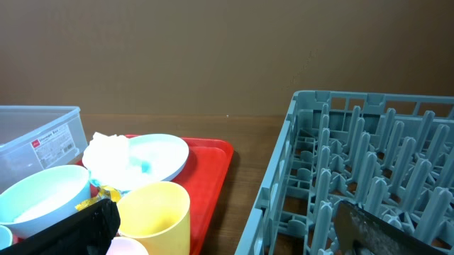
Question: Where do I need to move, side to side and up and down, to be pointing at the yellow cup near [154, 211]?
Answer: Left by 0.084 m / down by 0.135 m

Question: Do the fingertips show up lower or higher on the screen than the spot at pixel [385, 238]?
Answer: Higher

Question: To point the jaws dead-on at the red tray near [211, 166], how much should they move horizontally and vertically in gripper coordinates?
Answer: Left by 0.027 m / down by 0.173 m

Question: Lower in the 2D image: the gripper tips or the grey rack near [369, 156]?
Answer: The gripper tips

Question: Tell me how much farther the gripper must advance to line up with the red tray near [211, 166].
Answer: About 0.286 m

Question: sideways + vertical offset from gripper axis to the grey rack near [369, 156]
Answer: Right by 0.175 m / down by 0.076 m

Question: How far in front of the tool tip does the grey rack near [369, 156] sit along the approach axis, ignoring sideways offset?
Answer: About 0.167 m

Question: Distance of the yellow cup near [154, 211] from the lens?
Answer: About 0.274 m

